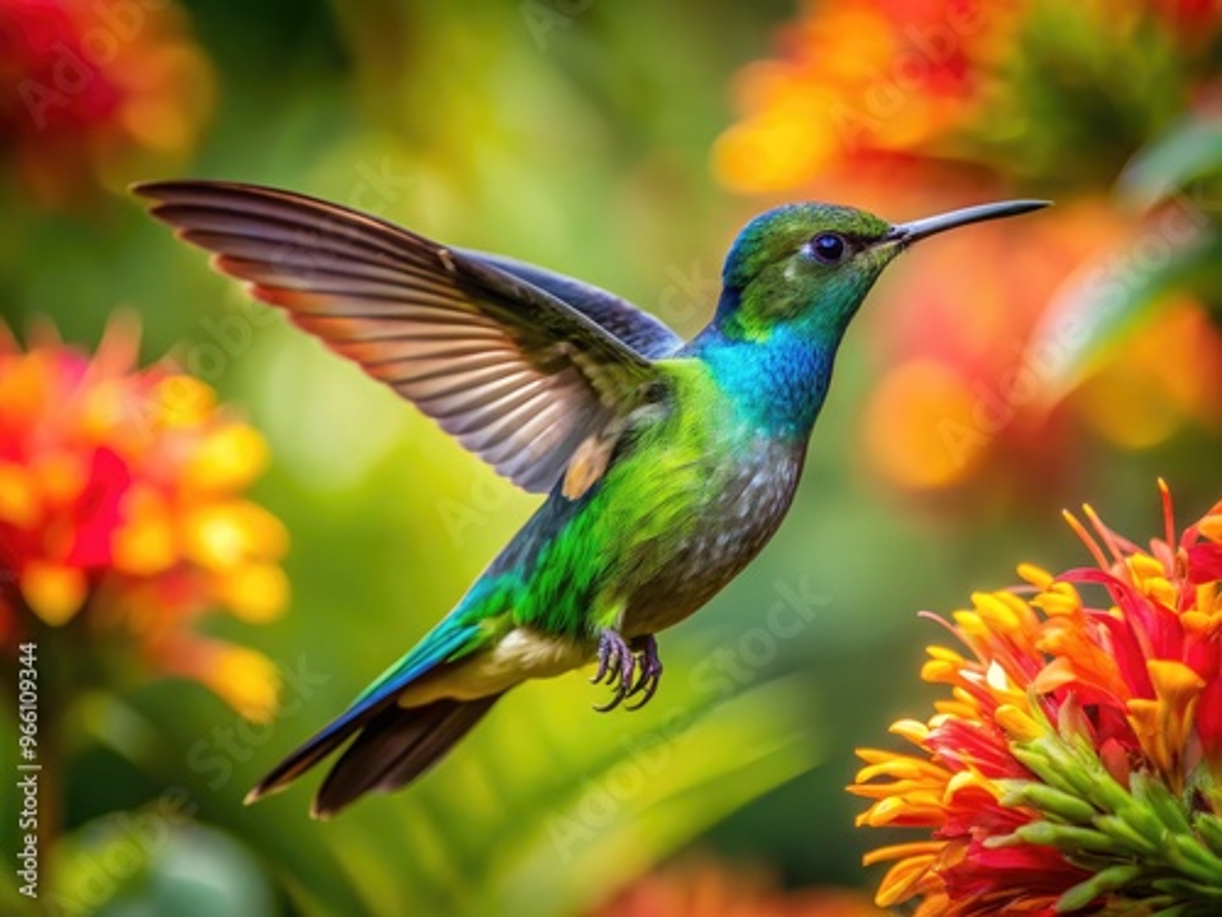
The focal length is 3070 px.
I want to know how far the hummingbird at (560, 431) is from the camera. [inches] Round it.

around 13 inches

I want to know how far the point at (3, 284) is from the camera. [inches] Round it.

around 18 inches

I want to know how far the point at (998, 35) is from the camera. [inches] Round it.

around 16 inches

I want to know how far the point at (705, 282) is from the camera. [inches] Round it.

around 19 inches

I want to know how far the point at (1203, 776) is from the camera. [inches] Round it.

around 11 inches

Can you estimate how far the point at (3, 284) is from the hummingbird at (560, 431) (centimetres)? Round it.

around 15 centimetres

